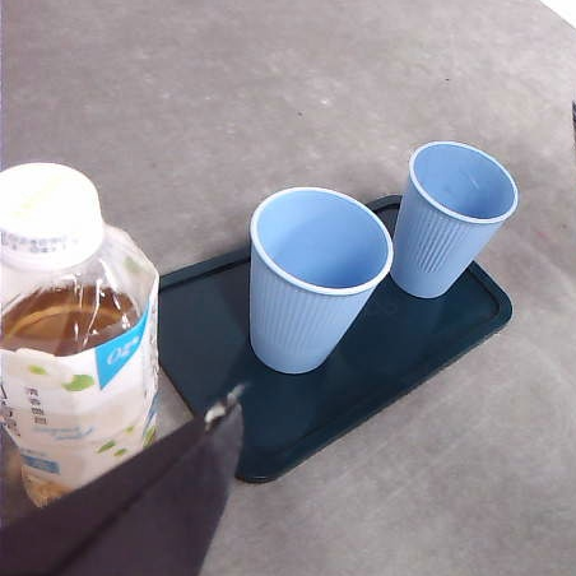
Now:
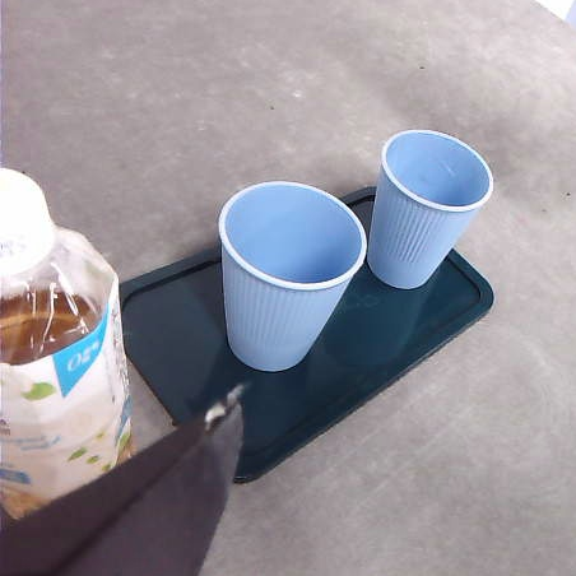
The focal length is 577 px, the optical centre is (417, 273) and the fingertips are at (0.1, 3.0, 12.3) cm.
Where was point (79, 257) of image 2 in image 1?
[123, 254]
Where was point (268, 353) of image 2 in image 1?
[289, 355]
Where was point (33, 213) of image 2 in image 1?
[85, 210]
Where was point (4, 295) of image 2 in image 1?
[53, 286]
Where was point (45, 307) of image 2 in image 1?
[90, 301]
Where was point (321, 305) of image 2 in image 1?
[346, 310]
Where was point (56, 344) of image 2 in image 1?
[99, 338]
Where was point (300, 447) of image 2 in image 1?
[318, 450]
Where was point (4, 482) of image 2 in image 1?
[33, 470]
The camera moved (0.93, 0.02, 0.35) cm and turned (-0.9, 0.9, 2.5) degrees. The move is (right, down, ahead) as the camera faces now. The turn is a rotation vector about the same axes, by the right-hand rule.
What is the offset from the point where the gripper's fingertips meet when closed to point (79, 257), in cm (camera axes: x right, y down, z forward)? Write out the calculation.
Same point in image 1: (123, 254)
Lens distortion: small
With the camera's turn undone = (123, 254) rotated by (0.9, -0.9, -2.5) degrees = (111, 258)
Parallax in x = 111 - 79 = 32 px
Pixels from centre = 111 - 417 = -306 px
Depth = (focal length * move right - pixels from centre * move ahead) / parallax = (577 * 0.93 - (-306) * 0.35) / 32 = (536.61 - (-107.1)) / 32 = 643.71 / 32 = 20.1 cm
Right of the camera = (x - centre x) * depth / focal length = (79 - 417) * 20.1 / 577 = -11.8 cm
Down from the camera = (y - centre y) * depth / focal length = (257 - 273) * 20.1 / 577 = -0.6 cm
From the fingertips = (right, down, depth) - fingertips = (-11.8, -0.6, 20.1) - (0.1, 3.0, 12.3) = (-11.9, -3.6, 7.8) cm
Would closing now pinch that exact spot? no
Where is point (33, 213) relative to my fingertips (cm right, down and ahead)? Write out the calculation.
Same point in image 1: (85, 210)
Lens distortion: small
With the camera's turn undone = (85, 210) rotated by (0.9, -0.9, -2.5) degrees = (70, 215)
Parallax in x = 70 - 33 = 37 px
Pixels from centre = 70 - 417 = -347 px
Depth = (focal length * move right - pixels from centre * move ahead) / parallax = (577 * 0.93 - (-347) * 0.35) / 37 = (536.61 - (-121.45)) / 37 = 658.06 / 37 = 17.8 cm
Right of the camera ≈ -11.7 cm
Down from the camera ≈ -1.8 cm
From the fingertips = (right, down, depth) - fingertips = (-11.7, -1.8, 17.8) - (0.1, 3.0, 12.3) = (-11.8, -4.8, 5.5) cm
Would closing now pinch that exact spot? no
